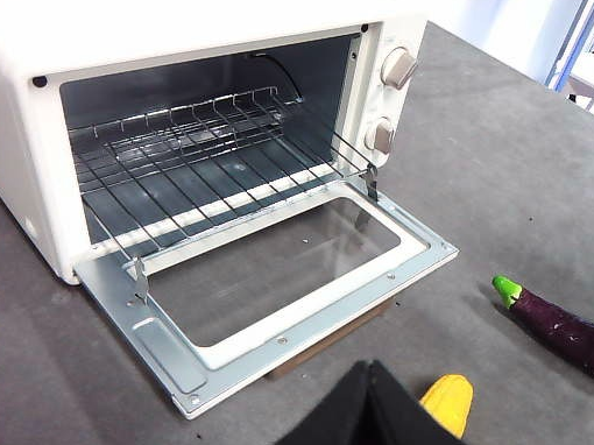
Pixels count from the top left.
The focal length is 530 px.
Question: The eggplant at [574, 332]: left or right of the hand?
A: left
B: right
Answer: B

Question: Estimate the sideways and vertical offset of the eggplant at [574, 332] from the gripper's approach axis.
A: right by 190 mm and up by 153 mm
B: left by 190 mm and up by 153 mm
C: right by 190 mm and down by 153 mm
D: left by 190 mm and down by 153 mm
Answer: C

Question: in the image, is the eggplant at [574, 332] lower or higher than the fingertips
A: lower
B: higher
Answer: B

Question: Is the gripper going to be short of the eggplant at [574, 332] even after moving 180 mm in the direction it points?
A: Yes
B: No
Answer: A

